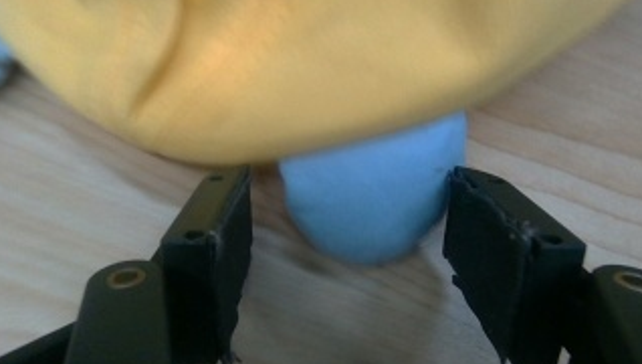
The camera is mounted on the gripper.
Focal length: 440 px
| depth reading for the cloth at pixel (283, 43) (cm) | 9.9 |
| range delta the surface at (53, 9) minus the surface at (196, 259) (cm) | 3.9 |
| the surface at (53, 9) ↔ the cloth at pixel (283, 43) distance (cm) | 5.9 |
